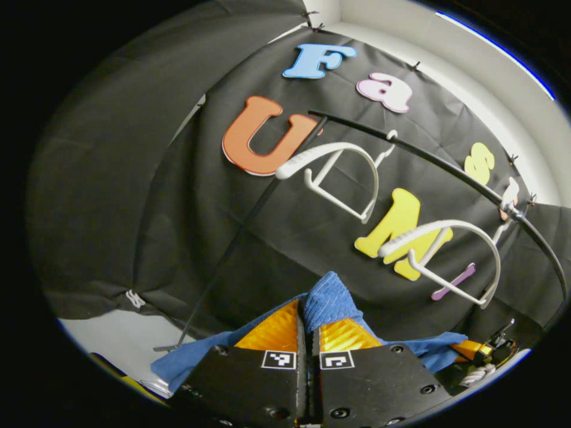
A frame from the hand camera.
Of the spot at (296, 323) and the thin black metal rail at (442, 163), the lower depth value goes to the spot at (296, 323).
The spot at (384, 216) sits 575 millimetres from the camera.
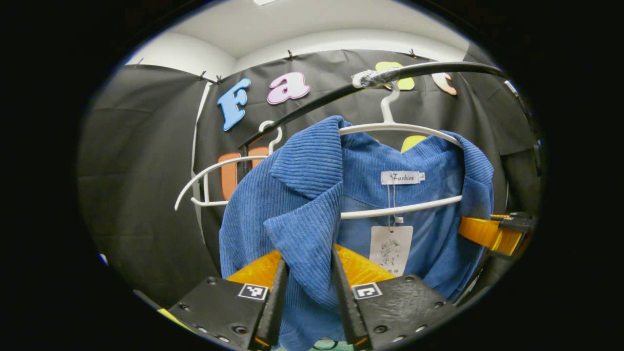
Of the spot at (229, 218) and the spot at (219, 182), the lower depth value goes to the spot at (229, 218).
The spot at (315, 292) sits 93 millimetres from the camera.
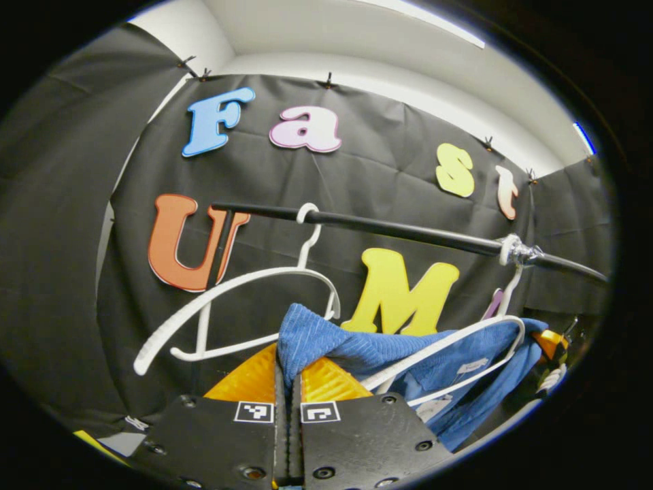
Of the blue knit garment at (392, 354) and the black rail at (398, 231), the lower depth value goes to the blue knit garment.
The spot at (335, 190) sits 594 millimetres from the camera.
